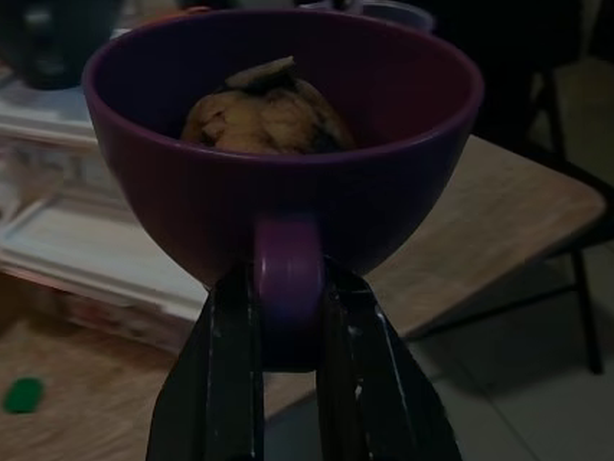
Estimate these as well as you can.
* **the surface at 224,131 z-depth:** 142 millimetres
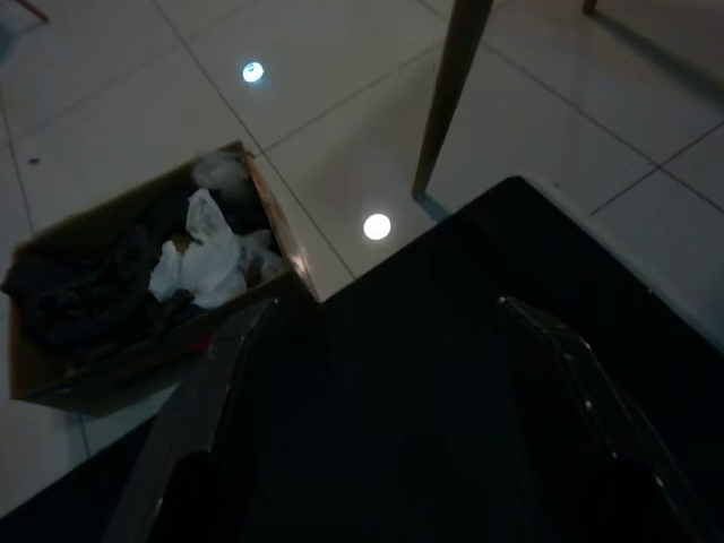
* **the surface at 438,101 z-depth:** 687 millimetres
